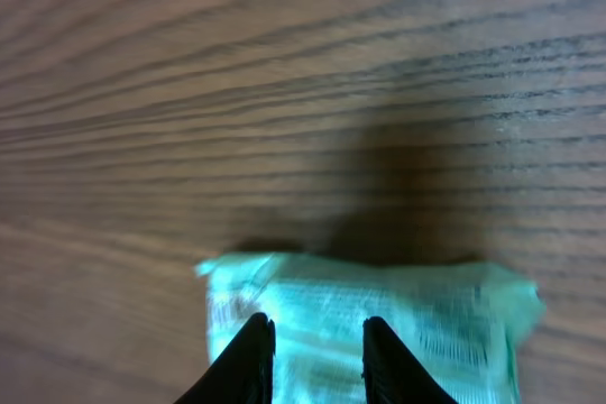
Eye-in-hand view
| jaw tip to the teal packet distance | 4 cm. |
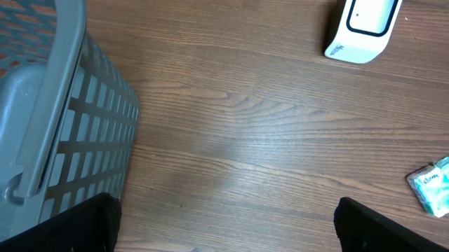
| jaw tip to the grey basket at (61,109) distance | 12 cm. |
